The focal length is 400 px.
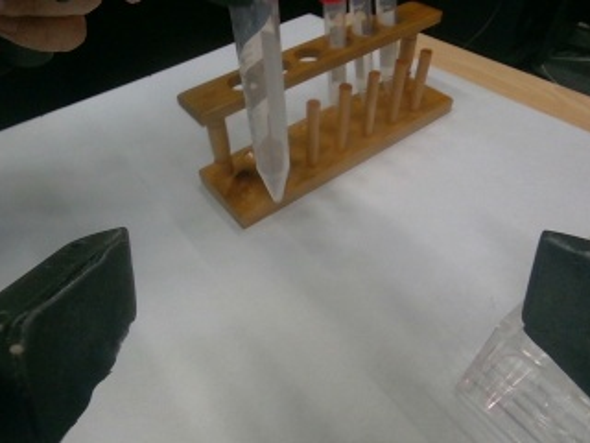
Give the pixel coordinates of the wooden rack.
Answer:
(330, 111)

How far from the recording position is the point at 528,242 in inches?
11.17

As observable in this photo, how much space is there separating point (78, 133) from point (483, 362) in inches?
15.66

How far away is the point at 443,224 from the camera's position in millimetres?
298

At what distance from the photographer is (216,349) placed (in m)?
0.238

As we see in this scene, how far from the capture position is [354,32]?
12.70 inches

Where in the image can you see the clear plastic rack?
(526, 388)

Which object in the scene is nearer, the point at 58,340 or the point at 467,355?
the point at 58,340

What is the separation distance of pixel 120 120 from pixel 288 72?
0.210 m

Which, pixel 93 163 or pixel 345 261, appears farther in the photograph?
pixel 93 163

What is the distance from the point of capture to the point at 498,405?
0.697 ft

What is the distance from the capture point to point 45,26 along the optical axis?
0.169 m

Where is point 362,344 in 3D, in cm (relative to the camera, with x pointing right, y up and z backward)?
(4.0, -7.3, -23.8)

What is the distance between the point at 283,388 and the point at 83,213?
215mm

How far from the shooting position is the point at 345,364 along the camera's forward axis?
23.0 centimetres

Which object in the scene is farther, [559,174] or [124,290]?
[559,174]

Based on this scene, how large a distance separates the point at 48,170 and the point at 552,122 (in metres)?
0.463

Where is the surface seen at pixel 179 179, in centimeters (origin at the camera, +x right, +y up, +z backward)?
(-9.9, 3.6, -34.2)

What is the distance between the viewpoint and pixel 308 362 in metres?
0.232
